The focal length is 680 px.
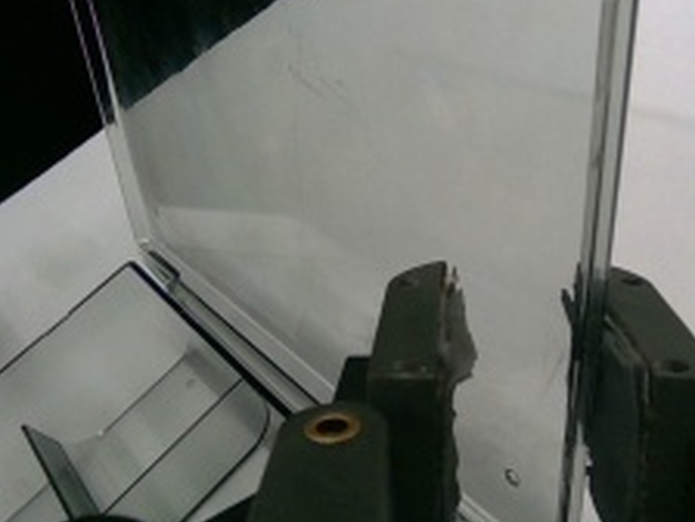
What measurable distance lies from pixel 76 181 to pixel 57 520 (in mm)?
221

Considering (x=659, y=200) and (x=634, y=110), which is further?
(x=634, y=110)

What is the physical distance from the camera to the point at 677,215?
20.3 cm

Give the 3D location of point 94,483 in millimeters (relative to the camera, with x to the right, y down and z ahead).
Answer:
(-83, 74, 238)

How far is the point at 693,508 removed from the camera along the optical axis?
70 millimetres

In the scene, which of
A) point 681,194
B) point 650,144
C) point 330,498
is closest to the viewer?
point 330,498

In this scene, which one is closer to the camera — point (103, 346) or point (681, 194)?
point (681, 194)

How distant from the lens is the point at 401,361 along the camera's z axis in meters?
0.077

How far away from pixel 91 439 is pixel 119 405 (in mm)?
14

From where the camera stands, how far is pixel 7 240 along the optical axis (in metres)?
0.391

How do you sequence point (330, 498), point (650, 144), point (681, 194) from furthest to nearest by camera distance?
point (650, 144)
point (681, 194)
point (330, 498)

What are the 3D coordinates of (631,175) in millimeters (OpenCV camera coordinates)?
(99, -30, 223)

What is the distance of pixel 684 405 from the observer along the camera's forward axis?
67 millimetres

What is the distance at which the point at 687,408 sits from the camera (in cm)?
6.7

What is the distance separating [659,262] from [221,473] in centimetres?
15.1

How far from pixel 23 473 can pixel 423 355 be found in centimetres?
21.0

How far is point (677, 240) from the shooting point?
0.197m

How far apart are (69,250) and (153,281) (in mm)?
150

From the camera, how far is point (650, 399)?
0.068 metres

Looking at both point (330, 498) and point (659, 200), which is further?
point (659, 200)

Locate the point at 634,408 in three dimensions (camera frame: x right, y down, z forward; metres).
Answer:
(0.032, 0.017, 0.071)

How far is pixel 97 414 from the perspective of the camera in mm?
250

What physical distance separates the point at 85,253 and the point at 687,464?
323 mm
